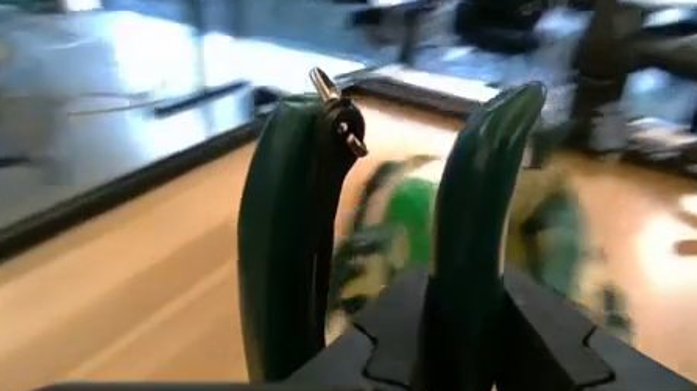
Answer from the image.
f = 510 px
- What distance is the dark-handled pruners seen at (467, 207) from the camera at? [m] Answer in a sentence.
- The camera is 0.08 m from the dark-handled pruners seen at (467, 207).
- Tell me the distance between the camera and pixel (123, 69). [m] Tell me briefly.
- Maybe 3.62 m.
- Please tell me whether pixel (106, 28) or pixel (111, 55) is farther from the camera. Answer in a sentence.
- Pixel (106, 28) is the more distant one.
- Looking at this photo, is pixel (629, 122) or pixel (502, 136) farther from where the picture was taken? Answer in a sentence.
- Pixel (629, 122) lies farther out.
- Depth order question: does pixel (373, 131) come after pixel (69, 13) going away from the camera? Return a boolean.
- false
- What distance is there between the dark-handled pruners seen at (467, 207) and pixel (69, 13)? [m] Tell me briefly.
- Roughly 5.64 m in a straight line.
- What is the true 3D distance from pixel (111, 55) to pixel (106, 28)? [m] Answer in a sentence.
- I get 0.79 m.
